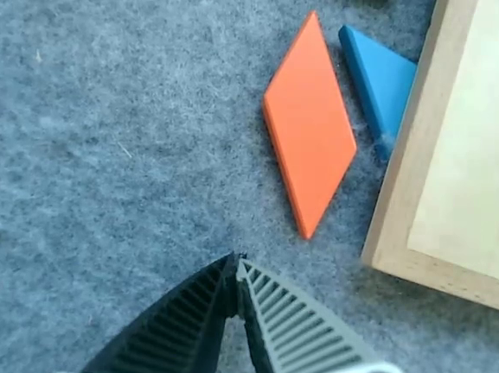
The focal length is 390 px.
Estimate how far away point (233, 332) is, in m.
0.130
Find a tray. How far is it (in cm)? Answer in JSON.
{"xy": [415, 173], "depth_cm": 12.2}
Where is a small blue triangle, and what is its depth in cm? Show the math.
Pixel: (380, 82)
Edges: (356, 96), (413, 77)
Apparent span = √((413 - 356)² + (96 - 77)²) = 60 px
Physical span ≈ 2.0 cm
Depth = focal length × physical span / apparent span = 390 × 2.0 / 60 = 13.0 cm
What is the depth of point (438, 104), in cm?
12.4
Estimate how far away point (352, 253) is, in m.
0.135
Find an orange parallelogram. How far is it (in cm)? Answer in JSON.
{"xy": [310, 159], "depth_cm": 12.6}
